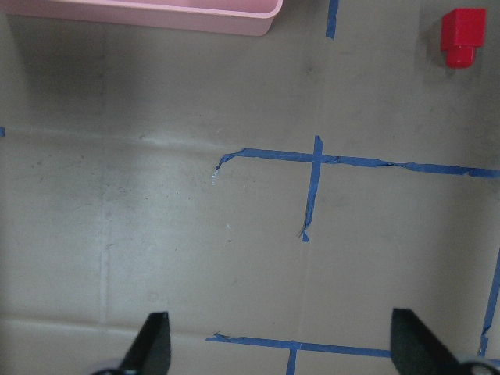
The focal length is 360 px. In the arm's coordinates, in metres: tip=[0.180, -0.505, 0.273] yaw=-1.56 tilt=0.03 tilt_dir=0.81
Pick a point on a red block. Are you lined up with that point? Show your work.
Red block: at (464, 25)
Going straight down, the gripper lands at: (267, 214)
Error right in the picture ≈ 0.208 m
Error up in the picture ≈ 0.200 m
Picture right, in the arm's axes = (cos(yaw), sin(yaw)) = (cos(-1.56), sin(-1.56)) = (0.011, -1.000)
Picture up, in the arm's axes = (-sin(yaw), cos(yaw)) = (1.000, 0.011)
Move = error right × picture right + error up × picture up = 0.208 × (0.011, -1.000) + 0.200 × (1.000, 0.011) = (0.202, -0.206) m
Goal = tip + move = (0.180, -0.505) + (0.202, -0.206) = (0.382, -0.711) m
Length of the move = √(0.202² + (-0.206)²) = 0.289 m
Lined up (within 0.02 m)? 0.289 ≥ 0.02, so no
